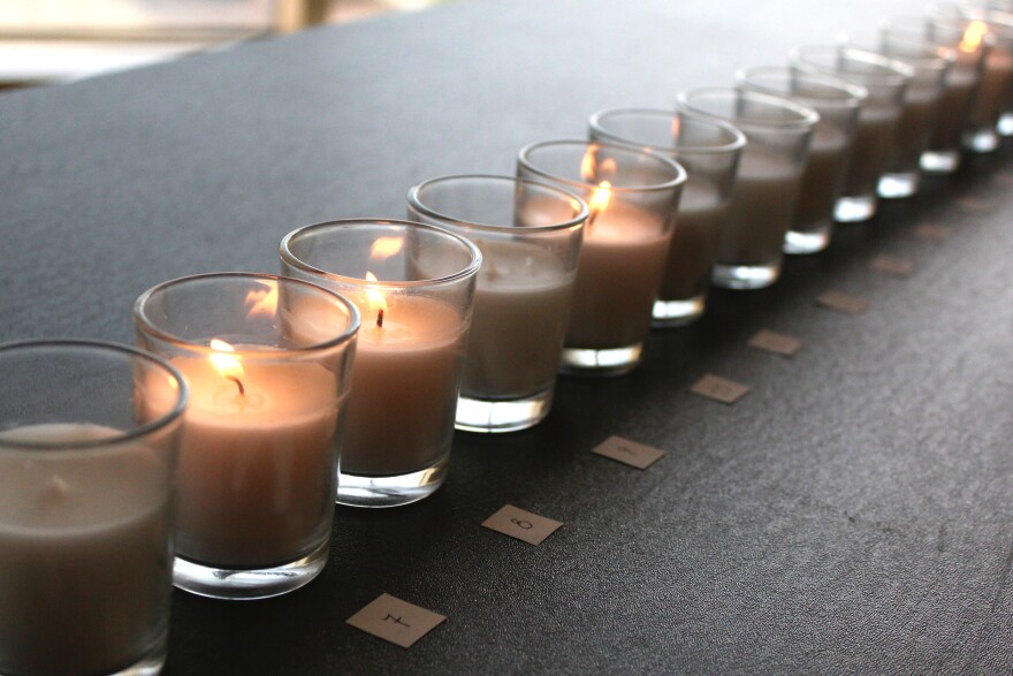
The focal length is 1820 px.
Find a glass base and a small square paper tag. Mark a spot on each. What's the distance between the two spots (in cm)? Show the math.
Glass base: pixel (249, 577), depth ≈ 45.4 cm
Small square paper tag: pixel (395, 621), depth ≈ 45.8 cm
Difference in the image plane ≈ 3.8 cm
Depth difference = 45.8 − 45.4 = 0.4 cm
Total distance = √(difference in the image plane² + depth difference²) = √(3.8² + 0.4²) = 3.8 cm
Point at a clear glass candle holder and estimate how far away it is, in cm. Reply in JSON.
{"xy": [253, 425], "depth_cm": 43.3}
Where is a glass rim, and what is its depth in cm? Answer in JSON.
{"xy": [246, 350], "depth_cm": 43.2}
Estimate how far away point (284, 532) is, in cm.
44.9
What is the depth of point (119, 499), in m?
0.40
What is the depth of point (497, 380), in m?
0.55
